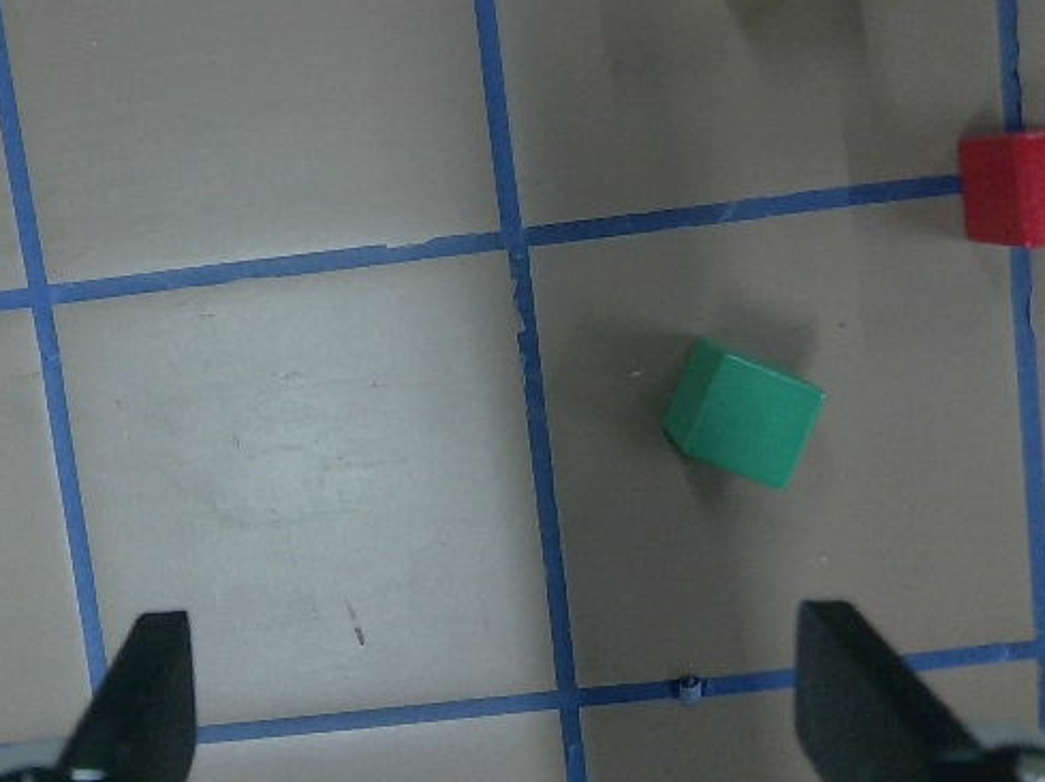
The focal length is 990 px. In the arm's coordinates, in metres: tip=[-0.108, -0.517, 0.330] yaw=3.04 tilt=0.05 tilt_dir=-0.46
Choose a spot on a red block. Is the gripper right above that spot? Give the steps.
Red block: at (1024, 178)
Going straight down, the gripper lands at: (465, 328)
Gap right in the image ≈ 0.241 m
Gap up in the image ≈ 0.072 m
Image right, in the arm's axes = (cos(yaw), sin(yaw)) = (cos(3.04), sin(3.04)) = (-0.995, 0.101)
Image up, in the arm's axes = (-sin(yaw), cos(yaw)) = (-0.101, -0.995)
Move = gap right × image right + gap up × image up = 0.241 × (-0.995, 0.101) + 0.072 × (-0.101, -0.995) = (-0.247, -0.047) m
Goal = tip + move = (-0.108, -0.517) + (-0.247, -0.047) = (-0.355, -0.564) m
Distance to move = √((-0.247)² + (-0.047)²) = 0.251 m
Lined up (within 0.02 m)? 0.251 ≥ 0.02, so no
